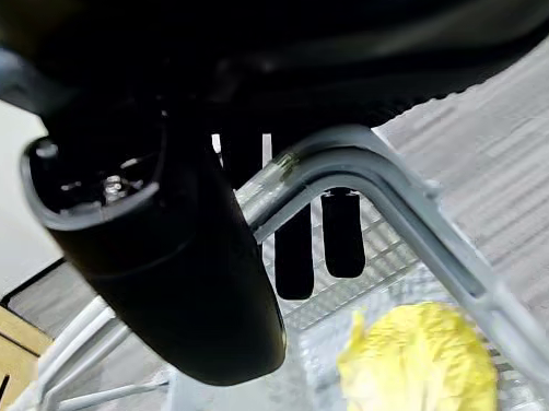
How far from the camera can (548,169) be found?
0.786 m

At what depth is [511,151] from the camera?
0.882 metres

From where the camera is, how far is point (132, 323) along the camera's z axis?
0.217ft

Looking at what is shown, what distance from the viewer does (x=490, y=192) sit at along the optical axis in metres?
0.810

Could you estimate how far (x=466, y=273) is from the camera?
12.3cm

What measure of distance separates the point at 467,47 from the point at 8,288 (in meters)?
2.359

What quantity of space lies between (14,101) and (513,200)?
915 millimetres

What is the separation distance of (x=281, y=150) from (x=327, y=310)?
357 millimetres

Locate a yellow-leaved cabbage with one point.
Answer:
(413, 392)

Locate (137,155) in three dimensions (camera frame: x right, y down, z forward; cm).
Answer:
(-2.6, -0.9, 6.4)

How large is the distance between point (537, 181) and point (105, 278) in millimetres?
953

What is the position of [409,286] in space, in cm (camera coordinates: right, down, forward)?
(15.6, 9.5, 38.0)

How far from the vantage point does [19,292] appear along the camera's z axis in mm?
1703

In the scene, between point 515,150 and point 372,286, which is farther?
point 515,150

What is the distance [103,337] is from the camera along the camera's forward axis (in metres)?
0.149

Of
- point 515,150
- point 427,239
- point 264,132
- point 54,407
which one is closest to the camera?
point 264,132

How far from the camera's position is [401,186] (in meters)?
0.107

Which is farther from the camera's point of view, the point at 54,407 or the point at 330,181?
the point at 54,407
